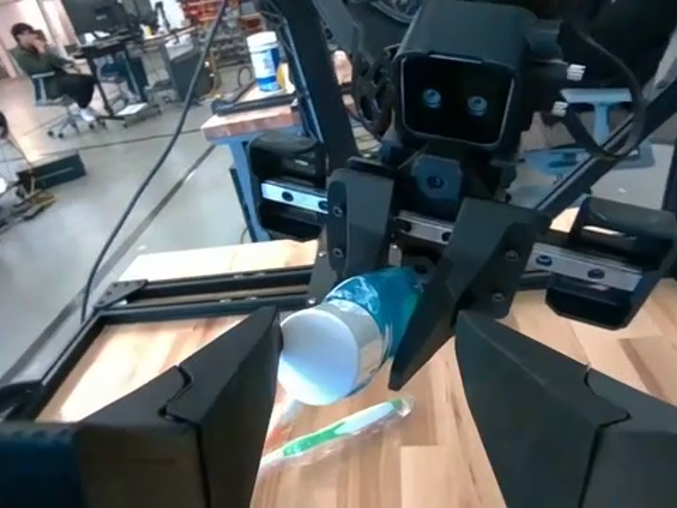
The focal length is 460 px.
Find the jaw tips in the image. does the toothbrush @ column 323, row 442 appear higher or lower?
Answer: Lower
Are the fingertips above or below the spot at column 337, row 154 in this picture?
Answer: Below
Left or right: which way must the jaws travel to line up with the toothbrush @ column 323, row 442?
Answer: Left
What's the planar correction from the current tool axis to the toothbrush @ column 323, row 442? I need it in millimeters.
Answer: Left by 18 millimeters, down by 239 millimeters
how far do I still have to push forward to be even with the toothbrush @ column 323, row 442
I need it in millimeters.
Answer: About 230 millimeters
